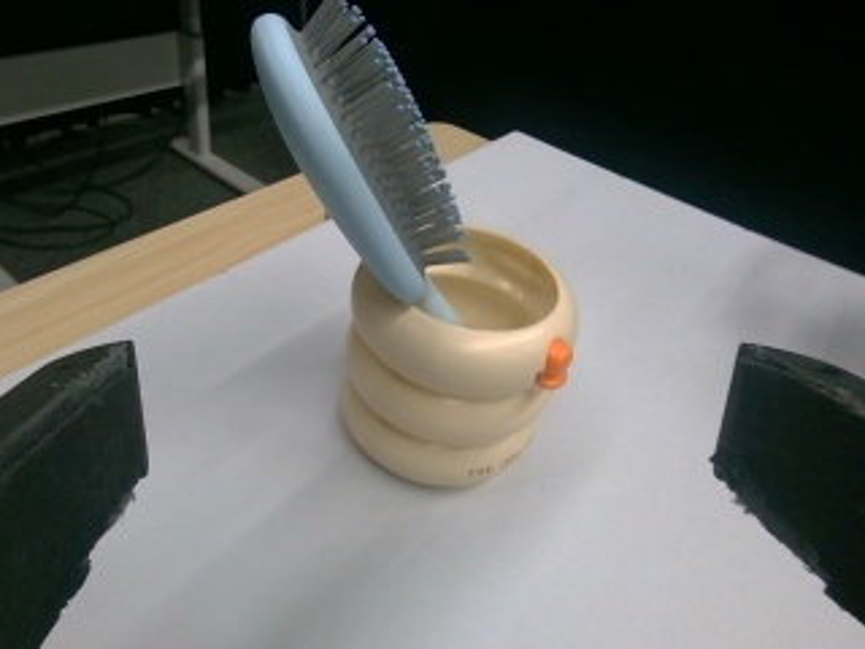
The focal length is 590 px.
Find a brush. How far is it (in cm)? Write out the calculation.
Pixel: (341, 101)
Endpoints: (315, 191), (429, 134)
Apparent size = sqrt((429 - 315)**2 + (191 - 134)**2) = 127 px
Real size ~ 4.1 cm
Distance = focal length * real size / apparent size = 590 * 4.1 / 127 = 19.0 cm
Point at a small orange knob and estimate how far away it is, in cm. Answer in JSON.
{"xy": [558, 358], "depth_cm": 23.7}
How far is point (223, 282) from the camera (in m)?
0.392
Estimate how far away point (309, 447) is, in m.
0.301
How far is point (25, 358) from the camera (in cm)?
34.4
